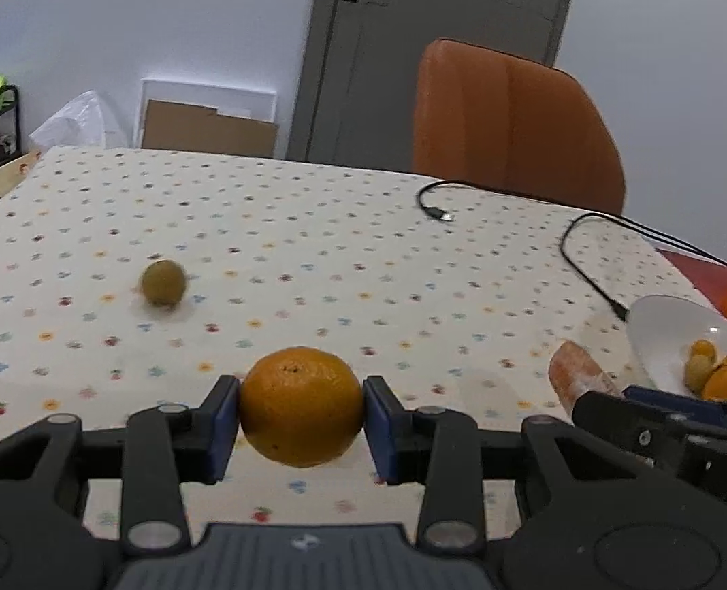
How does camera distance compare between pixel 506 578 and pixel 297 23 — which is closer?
pixel 506 578

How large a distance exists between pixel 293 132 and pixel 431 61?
3.692 feet

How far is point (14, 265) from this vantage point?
0.271 m

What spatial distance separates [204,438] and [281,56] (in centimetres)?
164.7

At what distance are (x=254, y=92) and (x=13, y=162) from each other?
0.861 meters

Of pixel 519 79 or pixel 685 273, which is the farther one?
pixel 519 79

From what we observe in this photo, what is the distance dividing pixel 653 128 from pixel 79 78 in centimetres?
180.5

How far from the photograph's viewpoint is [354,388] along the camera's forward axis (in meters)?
0.142

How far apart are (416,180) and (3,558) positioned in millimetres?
532

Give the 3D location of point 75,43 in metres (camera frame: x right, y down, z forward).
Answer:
(-0.944, -0.840, 1.342)

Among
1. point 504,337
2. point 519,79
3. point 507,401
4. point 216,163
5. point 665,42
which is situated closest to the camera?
point 507,401

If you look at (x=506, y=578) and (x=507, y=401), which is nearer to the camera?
(x=506, y=578)

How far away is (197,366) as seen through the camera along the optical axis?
25.0 centimetres

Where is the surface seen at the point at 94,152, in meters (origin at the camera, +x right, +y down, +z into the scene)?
(-0.267, -0.142, 0.442)

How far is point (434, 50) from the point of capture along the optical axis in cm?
61.9

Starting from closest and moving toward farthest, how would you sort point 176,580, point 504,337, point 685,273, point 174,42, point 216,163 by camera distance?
point 176,580, point 504,337, point 216,163, point 685,273, point 174,42

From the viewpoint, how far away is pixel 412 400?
0.267 m

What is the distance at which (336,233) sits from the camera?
0.405 meters

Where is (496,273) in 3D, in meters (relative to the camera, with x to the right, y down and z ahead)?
(0.110, -0.017, 0.409)

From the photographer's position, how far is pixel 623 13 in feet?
4.077

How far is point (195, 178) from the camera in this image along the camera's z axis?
43.4cm

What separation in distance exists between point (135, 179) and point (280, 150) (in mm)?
1344

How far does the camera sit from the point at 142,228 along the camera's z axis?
344 mm
